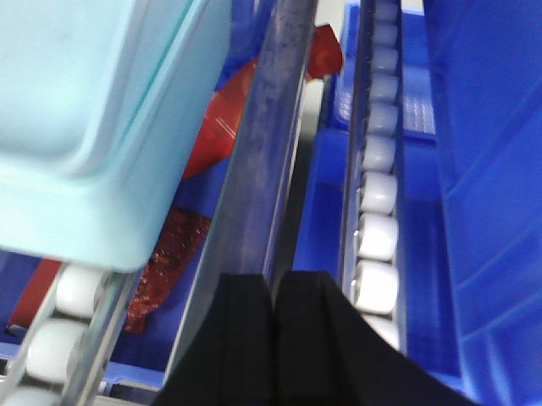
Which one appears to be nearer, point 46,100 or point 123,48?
point 123,48

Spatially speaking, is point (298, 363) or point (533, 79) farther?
point (533, 79)

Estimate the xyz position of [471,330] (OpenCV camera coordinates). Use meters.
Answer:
(0.113, 0.079, 0.236)

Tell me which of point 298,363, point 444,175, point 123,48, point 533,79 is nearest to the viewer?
point 298,363

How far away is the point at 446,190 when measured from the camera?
0.957 feet

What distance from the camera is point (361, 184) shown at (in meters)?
0.314

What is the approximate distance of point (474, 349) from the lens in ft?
0.752

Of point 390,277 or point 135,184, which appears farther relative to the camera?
point 390,277

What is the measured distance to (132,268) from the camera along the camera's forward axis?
0.237 metres

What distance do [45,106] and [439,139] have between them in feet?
0.936

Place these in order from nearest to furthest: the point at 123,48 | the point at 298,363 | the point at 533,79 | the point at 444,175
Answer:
the point at 298,363
the point at 123,48
the point at 533,79
the point at 444,175

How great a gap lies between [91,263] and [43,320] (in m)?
0.050

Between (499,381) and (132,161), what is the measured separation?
20.3 cm

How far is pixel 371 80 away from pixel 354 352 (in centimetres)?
33.8

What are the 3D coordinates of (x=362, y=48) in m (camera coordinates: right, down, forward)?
(0.090, -0.137, 0.409)

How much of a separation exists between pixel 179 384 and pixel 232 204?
0.614 feet

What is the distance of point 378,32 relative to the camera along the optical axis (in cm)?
41.5

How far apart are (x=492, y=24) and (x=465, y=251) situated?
148 millimetres

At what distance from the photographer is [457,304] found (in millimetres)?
255

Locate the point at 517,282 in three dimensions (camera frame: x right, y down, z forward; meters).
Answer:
(0.120, 0.045, 0.204)

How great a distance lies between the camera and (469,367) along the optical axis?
230 millimetres

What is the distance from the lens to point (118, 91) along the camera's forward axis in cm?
15.4

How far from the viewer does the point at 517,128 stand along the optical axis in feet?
0.730
